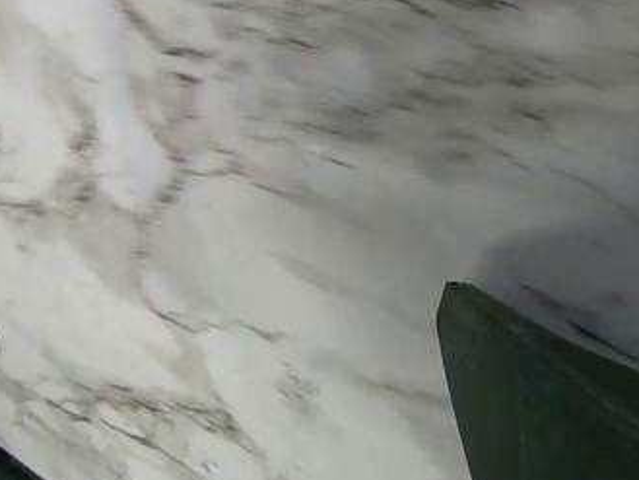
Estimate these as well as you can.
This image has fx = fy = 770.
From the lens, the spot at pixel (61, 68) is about 20.8 cm away.
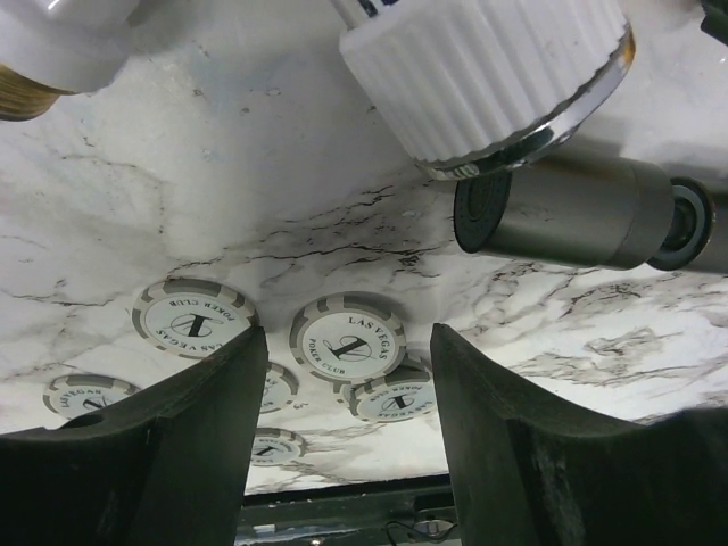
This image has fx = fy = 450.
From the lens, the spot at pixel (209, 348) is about 15.7 cm away.
